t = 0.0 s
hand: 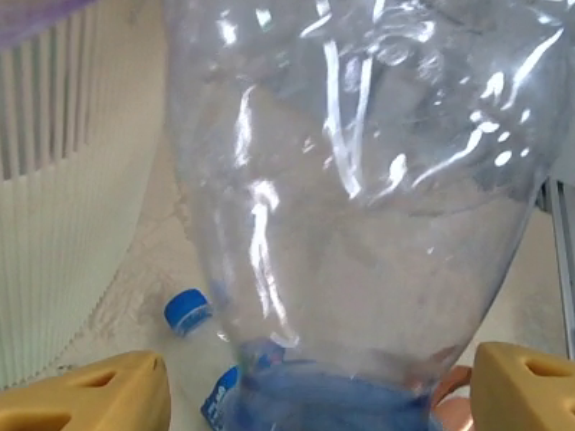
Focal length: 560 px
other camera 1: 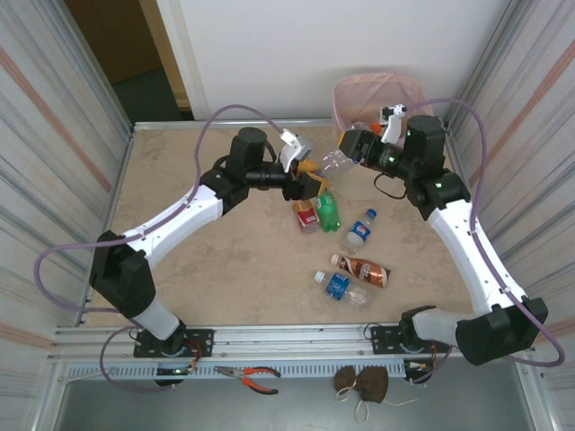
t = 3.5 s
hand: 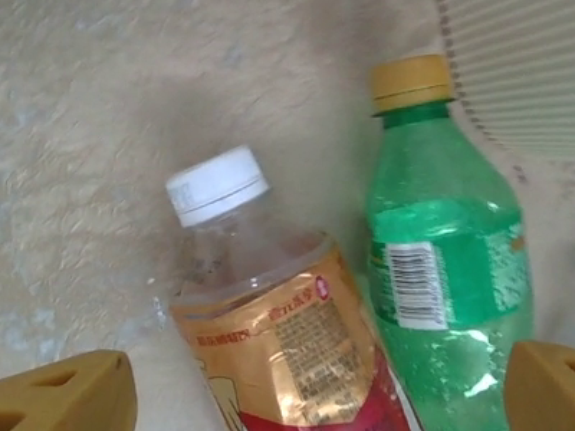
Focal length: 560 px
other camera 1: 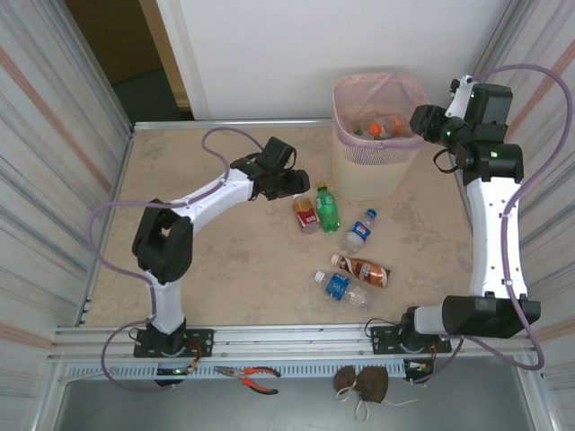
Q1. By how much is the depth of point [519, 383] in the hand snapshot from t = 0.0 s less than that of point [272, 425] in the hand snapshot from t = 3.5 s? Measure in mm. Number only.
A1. 95

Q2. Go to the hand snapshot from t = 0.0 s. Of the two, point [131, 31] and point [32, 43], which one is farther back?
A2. point [131, 31]

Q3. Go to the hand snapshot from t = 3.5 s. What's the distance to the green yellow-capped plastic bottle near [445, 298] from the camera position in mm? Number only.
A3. 189

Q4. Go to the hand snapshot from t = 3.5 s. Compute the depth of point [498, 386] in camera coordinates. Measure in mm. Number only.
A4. 199

